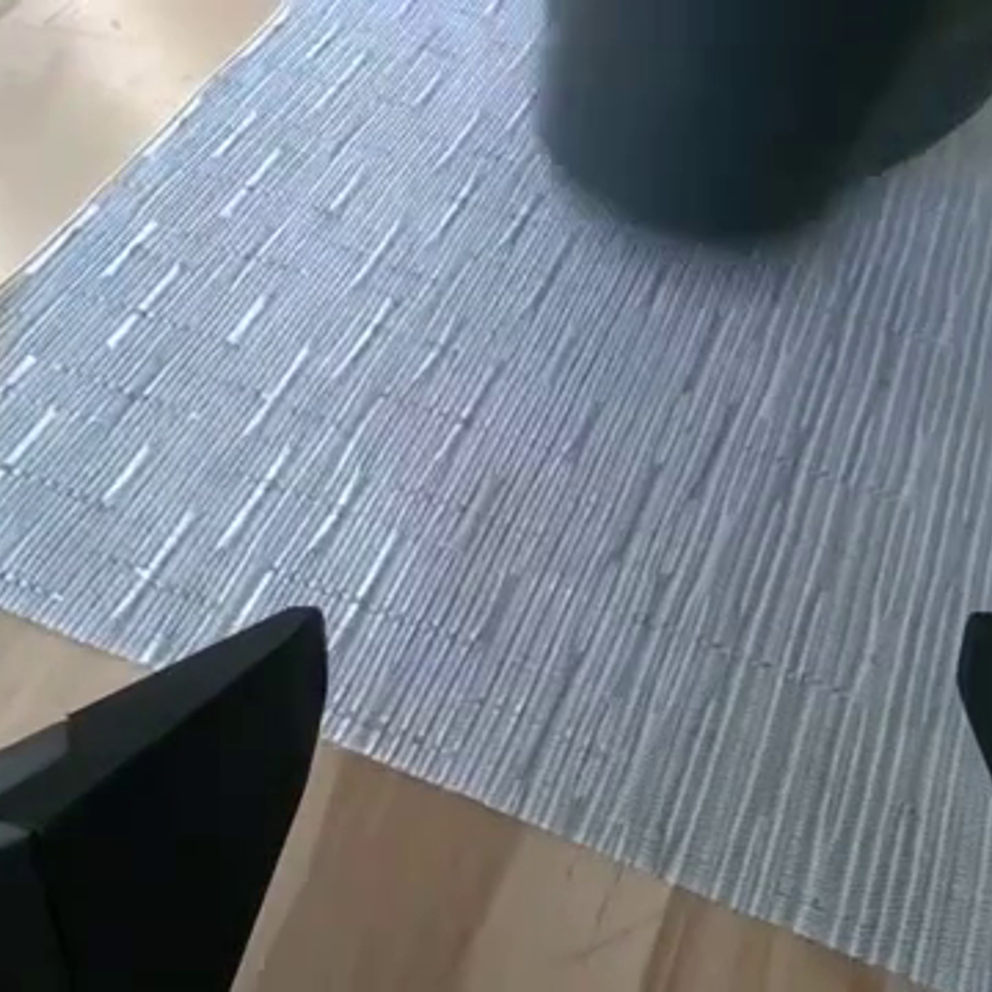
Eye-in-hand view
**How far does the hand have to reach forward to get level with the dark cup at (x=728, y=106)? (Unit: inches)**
5.6 inches

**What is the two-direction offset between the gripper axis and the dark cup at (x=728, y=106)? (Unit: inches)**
right: 1.0 inches, then up: 2.9 inches

